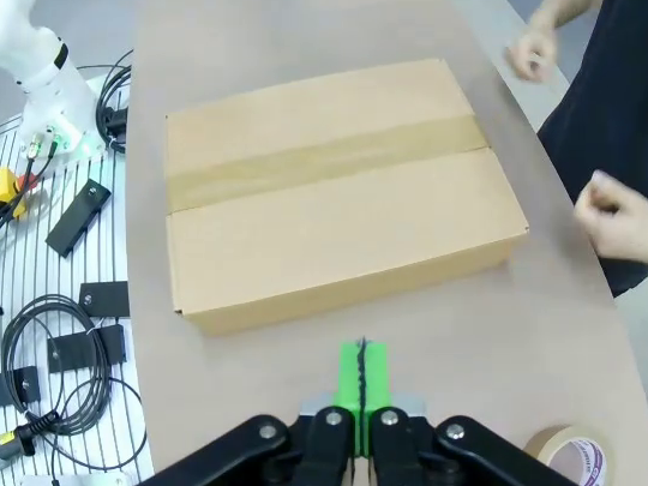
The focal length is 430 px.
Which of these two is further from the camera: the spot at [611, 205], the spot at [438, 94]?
The spot at [438, 94].
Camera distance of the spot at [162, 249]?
51.6 cm.
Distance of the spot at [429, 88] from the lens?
47.3 cm.
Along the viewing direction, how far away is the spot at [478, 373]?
44.2 cm.
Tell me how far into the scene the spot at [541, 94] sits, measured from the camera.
169.5 cm.
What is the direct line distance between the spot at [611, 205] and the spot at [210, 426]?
50.4 cm.
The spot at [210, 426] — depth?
43.0 cm.
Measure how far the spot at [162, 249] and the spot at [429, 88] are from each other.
38.0 cm.
